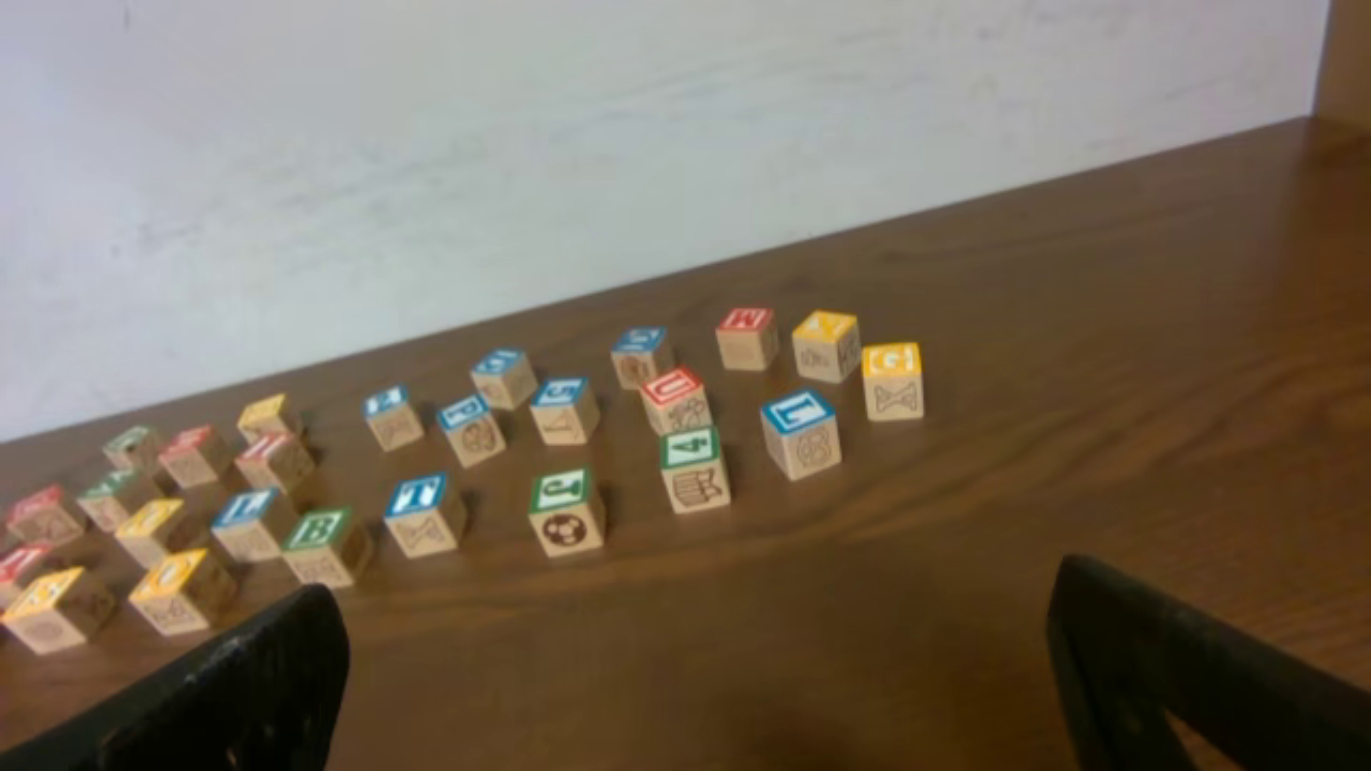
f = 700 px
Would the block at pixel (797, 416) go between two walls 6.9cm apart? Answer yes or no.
yes
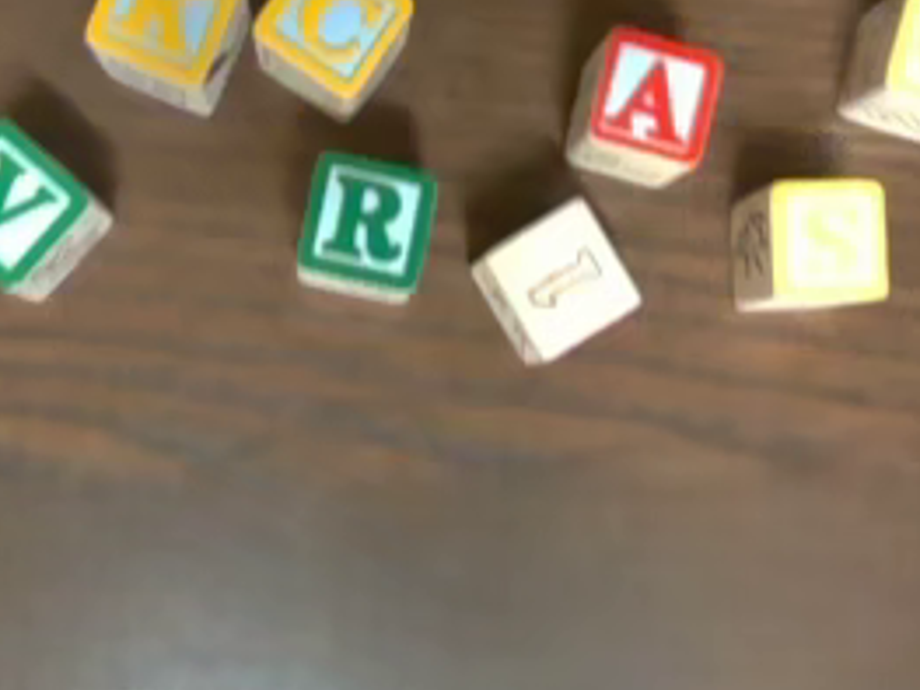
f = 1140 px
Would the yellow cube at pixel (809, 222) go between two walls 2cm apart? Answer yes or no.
no
